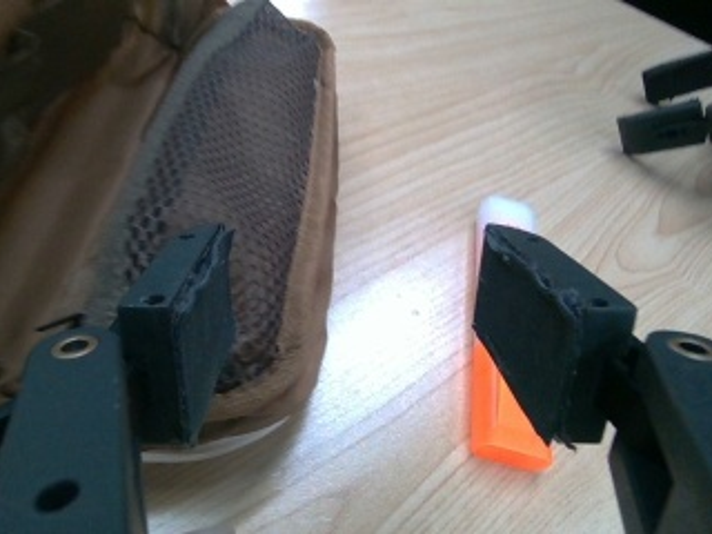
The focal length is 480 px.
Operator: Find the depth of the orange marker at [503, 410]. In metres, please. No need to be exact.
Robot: 0.16 metres
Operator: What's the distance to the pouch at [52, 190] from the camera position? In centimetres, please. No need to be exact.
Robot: 19 centimetres
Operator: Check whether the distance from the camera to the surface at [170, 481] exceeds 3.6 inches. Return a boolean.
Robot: True
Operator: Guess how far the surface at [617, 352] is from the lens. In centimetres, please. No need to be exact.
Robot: 8 centimetres
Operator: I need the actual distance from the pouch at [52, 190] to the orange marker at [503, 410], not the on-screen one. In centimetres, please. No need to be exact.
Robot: 19 centimetres
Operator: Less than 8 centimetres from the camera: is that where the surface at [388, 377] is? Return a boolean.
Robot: False
